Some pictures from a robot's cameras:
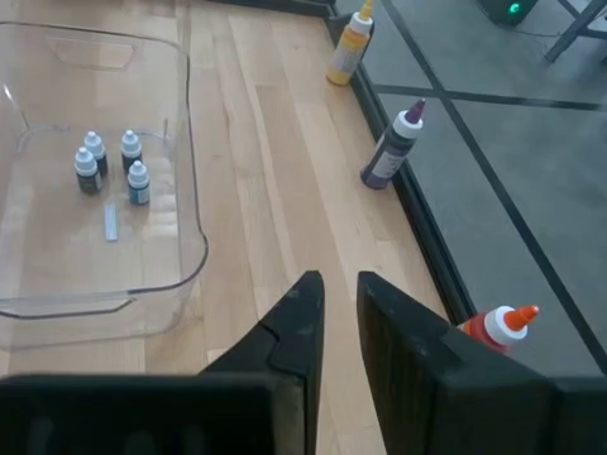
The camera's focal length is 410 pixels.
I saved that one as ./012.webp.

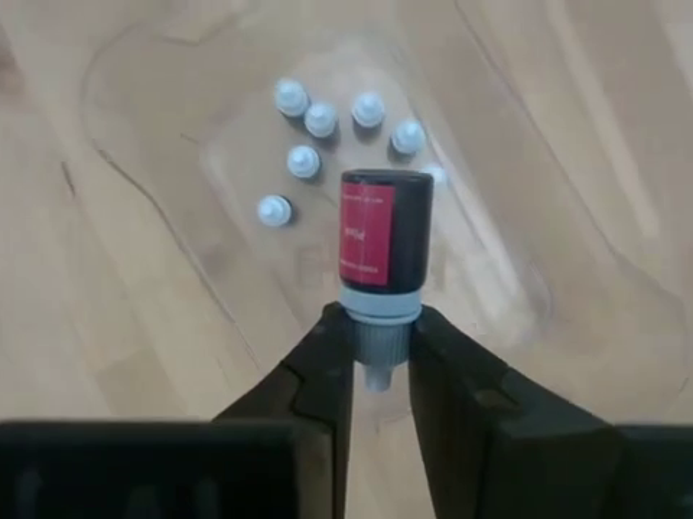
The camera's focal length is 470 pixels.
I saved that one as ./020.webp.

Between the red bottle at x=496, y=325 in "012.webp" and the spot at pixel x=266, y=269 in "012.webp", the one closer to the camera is the red bottle at x=496, y=325 in "012.webp".
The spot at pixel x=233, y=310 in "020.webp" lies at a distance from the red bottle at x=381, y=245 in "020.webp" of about 9in.
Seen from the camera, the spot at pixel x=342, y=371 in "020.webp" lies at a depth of 3in.
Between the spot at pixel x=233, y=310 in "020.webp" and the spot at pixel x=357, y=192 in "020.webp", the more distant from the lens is the spot at pixel x=233, y=310 in "020.webp".
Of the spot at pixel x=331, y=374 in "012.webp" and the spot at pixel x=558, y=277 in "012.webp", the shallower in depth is the spot at pixel x=331, y=374 in "012.webp".
